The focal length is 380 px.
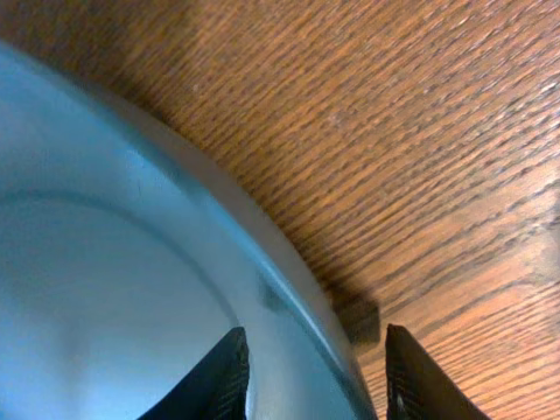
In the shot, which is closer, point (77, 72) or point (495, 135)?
point (495, 135)

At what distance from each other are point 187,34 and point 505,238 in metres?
0.091

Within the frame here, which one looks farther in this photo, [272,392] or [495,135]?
[272,392]

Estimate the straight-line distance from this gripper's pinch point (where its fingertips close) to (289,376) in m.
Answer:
0.019

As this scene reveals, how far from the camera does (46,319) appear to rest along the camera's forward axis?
0.131 meters

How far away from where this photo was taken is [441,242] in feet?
0.300

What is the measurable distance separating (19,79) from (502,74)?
4.64 inches

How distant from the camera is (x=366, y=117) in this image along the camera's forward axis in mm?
88

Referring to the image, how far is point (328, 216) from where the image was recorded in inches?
3.80

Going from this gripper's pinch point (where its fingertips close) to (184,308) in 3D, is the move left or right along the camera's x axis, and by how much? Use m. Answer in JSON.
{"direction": "left", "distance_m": 0.035}

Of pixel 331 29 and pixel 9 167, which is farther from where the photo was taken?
pixel 9 167

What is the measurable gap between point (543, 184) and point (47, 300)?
148mm

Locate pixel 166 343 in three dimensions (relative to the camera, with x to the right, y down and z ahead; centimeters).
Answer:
(-3.5, 4.2, 12.0)

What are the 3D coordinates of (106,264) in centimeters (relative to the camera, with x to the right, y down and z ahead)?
(-5.2, 1.6, 11.7)

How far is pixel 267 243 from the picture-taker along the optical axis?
96 millimetres

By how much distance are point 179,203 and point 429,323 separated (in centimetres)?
7.4

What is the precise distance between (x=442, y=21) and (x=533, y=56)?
2.1cm

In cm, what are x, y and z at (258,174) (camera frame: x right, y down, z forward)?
(-0.5, -0.9, 9.8)

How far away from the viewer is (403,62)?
0.083 metres

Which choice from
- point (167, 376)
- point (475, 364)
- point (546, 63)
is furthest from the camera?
point (167, 376)

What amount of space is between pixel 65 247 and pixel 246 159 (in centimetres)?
6.5

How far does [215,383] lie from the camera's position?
2.74 inches

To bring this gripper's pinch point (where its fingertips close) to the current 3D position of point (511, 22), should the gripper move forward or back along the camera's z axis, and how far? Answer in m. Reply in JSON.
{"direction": "back", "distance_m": 0.020}

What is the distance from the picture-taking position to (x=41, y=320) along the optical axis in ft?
0.432

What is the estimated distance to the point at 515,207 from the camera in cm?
8.5

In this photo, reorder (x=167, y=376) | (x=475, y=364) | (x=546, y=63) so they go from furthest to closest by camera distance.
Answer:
(x=167, y=376)
(x=475, y=364)
(x=546, y=63)

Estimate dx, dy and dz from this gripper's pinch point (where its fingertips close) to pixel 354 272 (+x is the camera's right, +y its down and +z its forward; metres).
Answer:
(0.013, -0.018, 0.005)
